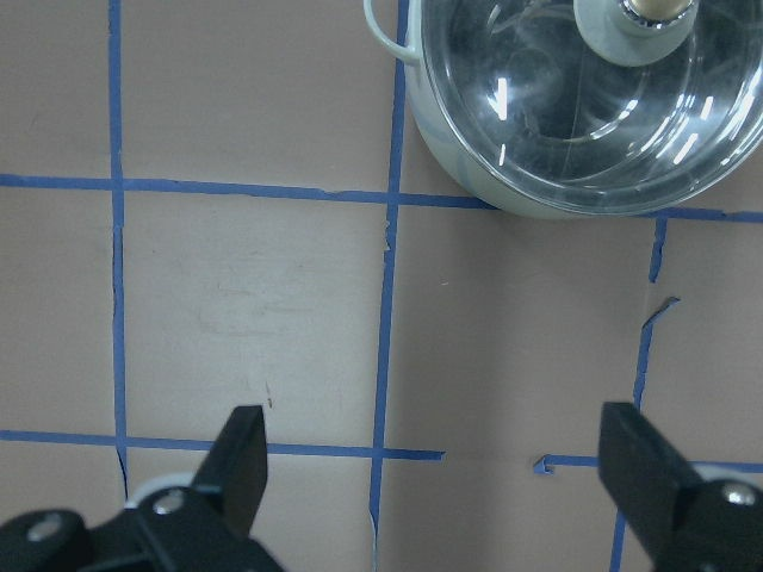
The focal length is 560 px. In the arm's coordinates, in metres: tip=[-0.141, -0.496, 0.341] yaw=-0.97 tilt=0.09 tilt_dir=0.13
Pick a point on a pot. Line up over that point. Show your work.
Pot: pixel (560, 107)
Going straight down, the gripper lands at: (398, 279)
Error right in the image ≈ 0.125 m
Error up in the image ≈ 0.136 m
Image right, in the arm's axes = (cos(yaw), sin(yaw)) = (cos(-0.97), sin(-0.97)) = (0.565, -0.825)
Image up, in the arm's axes = (-sin(yaw), cos(yaw)) = (0.825, 0.565)
Move = error right × image right + error up × image up = 0.125 × (0.565, -0.825) + 0.136 × (0.825, 0.565) = (0.183, -0.026) m
New position = tip + move = (-0.141, -0.496) + (0.183, -0.026) = (0.042, -0.522) m
Length of the move = √(0.183² + (-0.026)²) = 0.185 m
Lined up before the move (within 0.02 m)? 0.185 ≥ 0.02, so no
